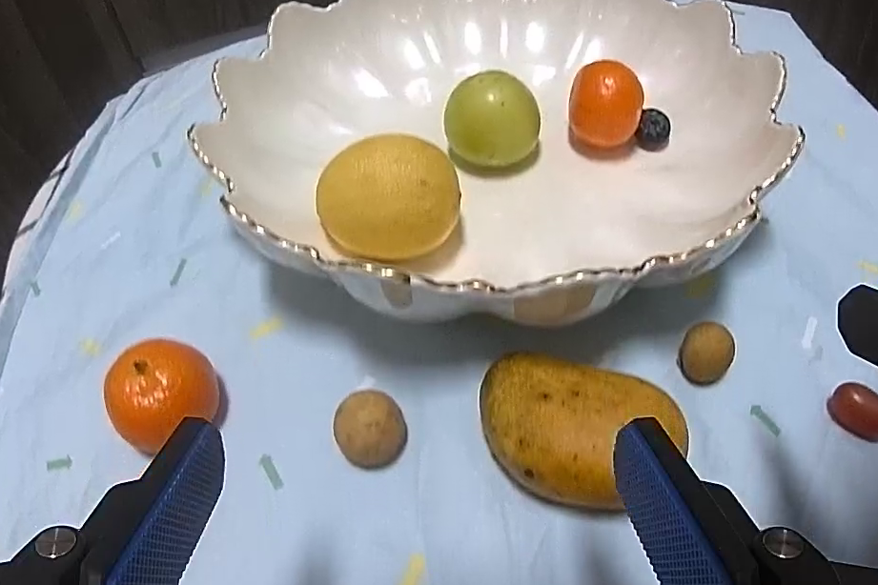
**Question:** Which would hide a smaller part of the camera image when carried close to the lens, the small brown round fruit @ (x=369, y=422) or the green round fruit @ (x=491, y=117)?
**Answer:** the small brown round fruit

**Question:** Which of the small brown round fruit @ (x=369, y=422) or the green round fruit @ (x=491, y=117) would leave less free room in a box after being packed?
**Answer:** the green round fruit

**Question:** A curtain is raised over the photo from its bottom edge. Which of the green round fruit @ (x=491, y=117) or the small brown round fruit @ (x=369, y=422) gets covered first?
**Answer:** the small brown round fruit

